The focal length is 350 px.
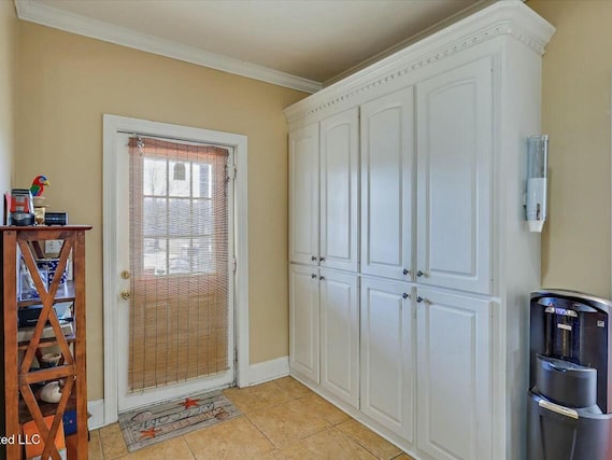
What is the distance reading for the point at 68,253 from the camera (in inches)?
63.7

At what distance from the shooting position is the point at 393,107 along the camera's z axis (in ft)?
7.10

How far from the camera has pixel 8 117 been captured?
1.75 metres

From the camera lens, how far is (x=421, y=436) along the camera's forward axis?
6.64ft

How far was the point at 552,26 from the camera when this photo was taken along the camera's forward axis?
1808 mm

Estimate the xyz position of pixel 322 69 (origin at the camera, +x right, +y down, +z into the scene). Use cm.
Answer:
(13, -138, 301)

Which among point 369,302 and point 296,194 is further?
point 296,194

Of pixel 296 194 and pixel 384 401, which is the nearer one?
pixel 384 401

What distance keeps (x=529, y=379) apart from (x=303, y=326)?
1.67m

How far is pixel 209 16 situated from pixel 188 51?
0.49m

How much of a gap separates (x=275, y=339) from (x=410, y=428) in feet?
4.55

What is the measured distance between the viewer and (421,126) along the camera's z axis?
201 cm

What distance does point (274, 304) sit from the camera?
10.3 ft

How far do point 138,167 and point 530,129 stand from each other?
2457mm

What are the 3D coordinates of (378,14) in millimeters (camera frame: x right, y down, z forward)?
(450, -1355, 2211)

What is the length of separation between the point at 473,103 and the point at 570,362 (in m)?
1.26

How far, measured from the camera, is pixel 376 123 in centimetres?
228

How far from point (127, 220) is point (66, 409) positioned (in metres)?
1.25

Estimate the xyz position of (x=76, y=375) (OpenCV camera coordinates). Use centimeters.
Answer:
(-110, 70, 163)

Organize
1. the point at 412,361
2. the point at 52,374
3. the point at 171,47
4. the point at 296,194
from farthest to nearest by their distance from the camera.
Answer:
the point at 296,194, the point at 171,47, the point at 412,361, the point at 52,374

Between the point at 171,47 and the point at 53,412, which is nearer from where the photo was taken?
the point at 53,412

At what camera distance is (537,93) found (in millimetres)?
1849

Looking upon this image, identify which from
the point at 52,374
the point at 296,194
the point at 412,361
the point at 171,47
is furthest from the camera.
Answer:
the point at 296,194
